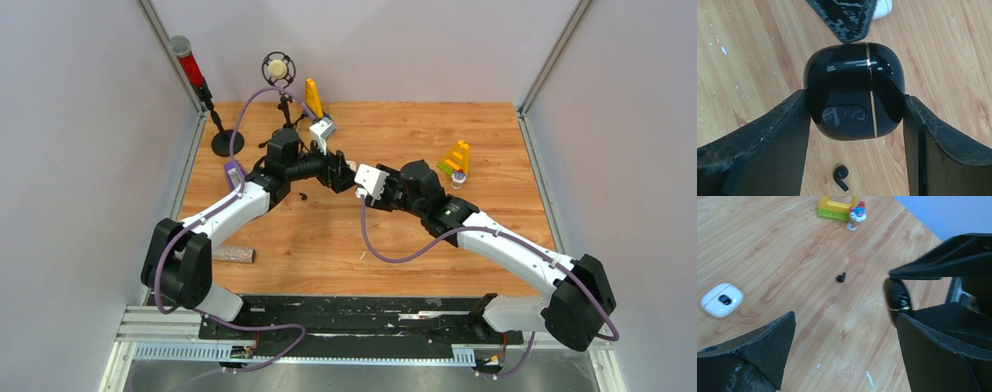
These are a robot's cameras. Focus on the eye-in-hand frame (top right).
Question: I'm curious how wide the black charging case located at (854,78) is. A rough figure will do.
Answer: 4 cm wide.

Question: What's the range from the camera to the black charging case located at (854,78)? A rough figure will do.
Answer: Depth: 12 cm.

